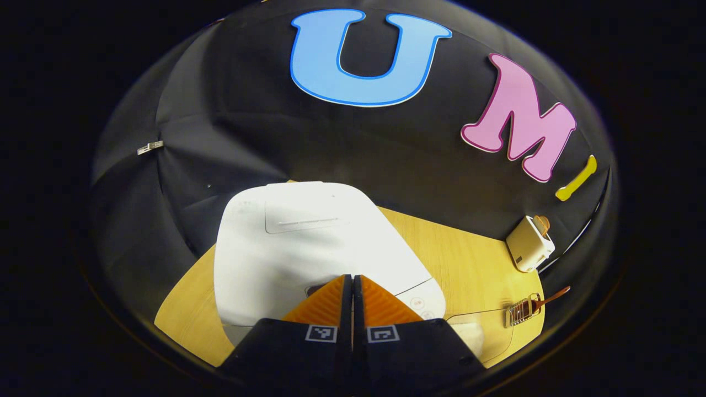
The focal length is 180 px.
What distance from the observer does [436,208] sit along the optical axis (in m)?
0.502

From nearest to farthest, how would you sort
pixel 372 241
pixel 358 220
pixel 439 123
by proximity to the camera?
pixel 372 241, pixel 358 220, pixel 439 123

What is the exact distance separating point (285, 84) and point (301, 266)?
41.9 cm

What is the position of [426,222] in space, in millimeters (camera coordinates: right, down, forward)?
(249, 68, 563)

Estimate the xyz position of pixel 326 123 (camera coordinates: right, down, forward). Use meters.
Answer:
(-0.062, -0.216, 0.368)

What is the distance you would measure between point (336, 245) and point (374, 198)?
13.93 inches

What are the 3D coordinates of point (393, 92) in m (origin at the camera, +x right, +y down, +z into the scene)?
(0.080, -0.252, 0.276)

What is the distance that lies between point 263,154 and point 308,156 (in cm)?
16.2

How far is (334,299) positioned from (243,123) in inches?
21.41

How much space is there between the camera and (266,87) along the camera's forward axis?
0.303 metres

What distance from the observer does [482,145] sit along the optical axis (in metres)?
0.306

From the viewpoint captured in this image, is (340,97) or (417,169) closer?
(340,97)

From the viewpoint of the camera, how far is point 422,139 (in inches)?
13.65

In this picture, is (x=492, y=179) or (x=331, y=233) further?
(x=492, y=179)

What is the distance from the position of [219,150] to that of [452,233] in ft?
2.820

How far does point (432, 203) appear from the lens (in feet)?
1.608

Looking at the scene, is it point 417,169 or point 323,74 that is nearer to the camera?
point 323,74

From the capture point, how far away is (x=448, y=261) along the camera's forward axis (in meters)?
0.436

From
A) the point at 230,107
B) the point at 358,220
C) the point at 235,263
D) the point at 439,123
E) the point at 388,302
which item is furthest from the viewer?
the point at 230,107

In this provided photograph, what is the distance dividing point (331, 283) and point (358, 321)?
0.055 meters

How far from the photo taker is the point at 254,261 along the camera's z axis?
16.1cm

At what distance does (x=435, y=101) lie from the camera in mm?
269

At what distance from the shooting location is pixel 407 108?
0.300 meters
